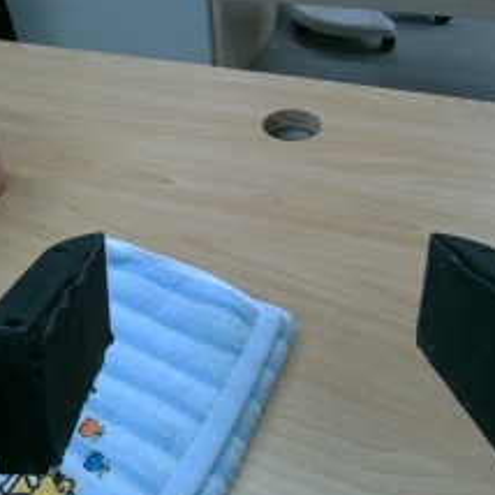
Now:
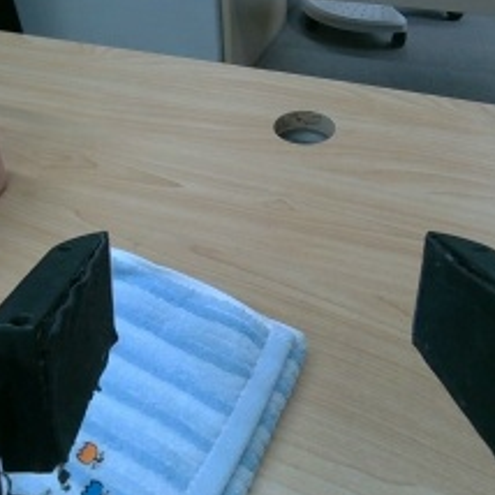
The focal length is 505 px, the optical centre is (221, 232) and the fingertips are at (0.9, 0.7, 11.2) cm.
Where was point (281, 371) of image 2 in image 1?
[270, 349]
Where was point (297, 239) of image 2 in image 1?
[285, 229]
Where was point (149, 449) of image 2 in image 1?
[146, 422]
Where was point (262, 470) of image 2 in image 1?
[254, 440]
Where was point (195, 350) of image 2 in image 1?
[189, 331]
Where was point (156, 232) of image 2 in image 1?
[150, 225]
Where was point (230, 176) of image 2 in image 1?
[221, 172]
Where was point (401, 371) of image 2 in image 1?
[385, 348]
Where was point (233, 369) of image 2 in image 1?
[225, 348]
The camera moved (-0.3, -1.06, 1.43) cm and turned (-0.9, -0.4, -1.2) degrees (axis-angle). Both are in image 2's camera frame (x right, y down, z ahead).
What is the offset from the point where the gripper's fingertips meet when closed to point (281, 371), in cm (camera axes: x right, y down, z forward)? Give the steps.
In image 1: (270, 349)
Lens distortion: small
Without the rotation = (270, 349) rotated by (0.9, 0.4, 1.2) degrees = (271, 342)
Disparity in y = 342 - 371 = -29 px
Pixels from centre = 342 - 232 = 110 px
Depth = (focal length * move down - pixels from centre * move ahead) / disparity = (505 * (-1.06) - 110 * 1.43) / (-29) = (-535.3 - 157.3) / (-29) = -692.6 / (-29) = 23.9 cm
Right of the camera = (x - centre x) * depth / focal length = (281 - 221) * 23.9 / 505 = 2.8 cm
Down from the camera = (y - centre y) * depth / focal length = (371 - 232) * 23.9 / 505 = 6.6 cm
Offset = (right, down, depth) - fingertips = (2.8, 6.6, 23.9) - (0.9, 0.7, 11.2) = (1.9, 5.9, 12.7) cm
Would closing now pinch that exact spot? no
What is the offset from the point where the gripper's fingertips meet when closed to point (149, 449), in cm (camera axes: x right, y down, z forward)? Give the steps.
In image 1: (146, 422)
Lens distortion: small
Without the rotation = (146, 422) rotated by (0.9, 0.4, 1.2) degrees = (146, 411)
Disparity in y = 411 - 449 = -38 px
Pixels from centre = 411 - 232 = 179 px
Depth = (focal length * move down - pixels from centre * move ahead) / disparity = (505 * (-1.06) - 179 * 1.43) / (-38) = (-535.3 - 255.97) / (-38) = -791.27 / (-38) = 20.8 cm
Right of the camera = (x - centre x) * depth / focal length = (149 - 221) * 20.8 / 505 = -3.0 cm
Down from the camera = (y - centre y) * depth / focal length = (449 - 232) * 20.8 / 505 = 8.9 cm
Offset = (right, down, depth) - fingertips = (-3.0, 8.9, 20.8) - (0.9, 0.7, 11.2) = (-3.9, 8.2, 9.6) cm
Would closing now pinch that exact spot? no
